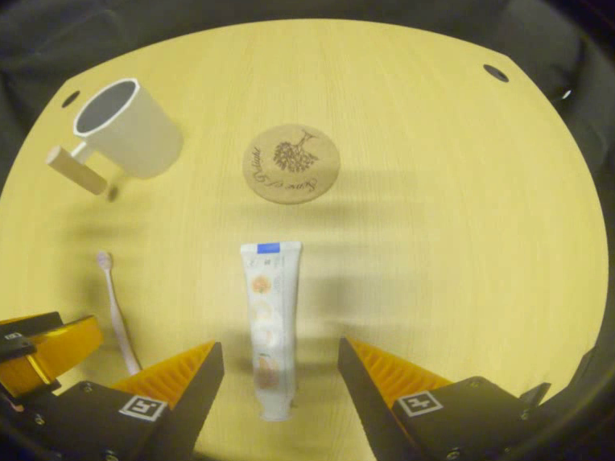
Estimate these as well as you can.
If the robot was trying to centre the cup, did its aim overshoot to the left? no
Would shoving the cup rightward bring it closer to the middle of the picture? yes
